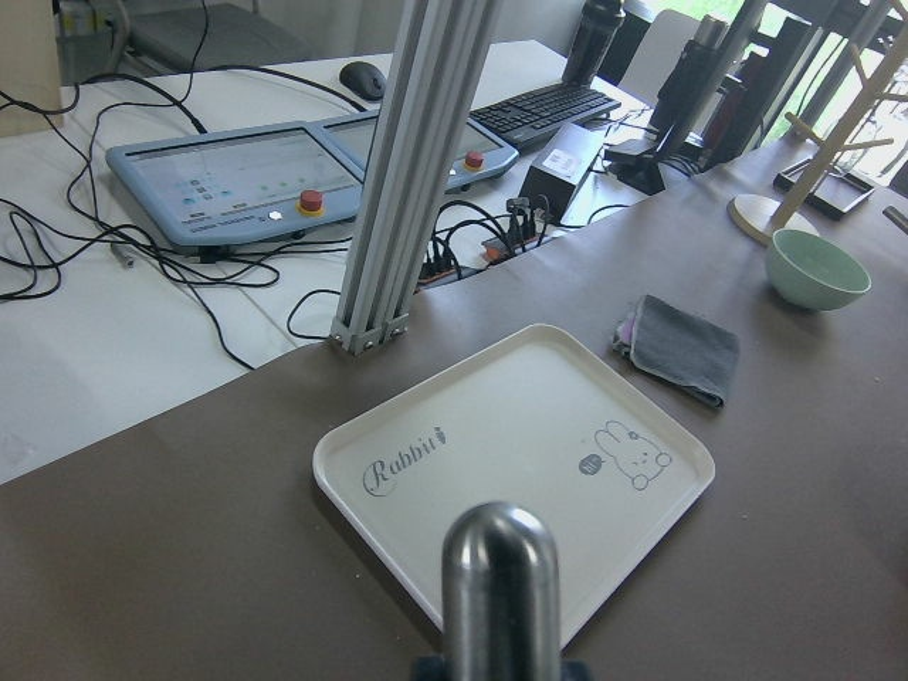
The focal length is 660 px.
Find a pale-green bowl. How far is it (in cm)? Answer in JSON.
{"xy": [830, 287], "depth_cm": 79.6}
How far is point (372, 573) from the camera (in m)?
0.437
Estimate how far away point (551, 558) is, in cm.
14.5
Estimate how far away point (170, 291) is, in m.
0.723
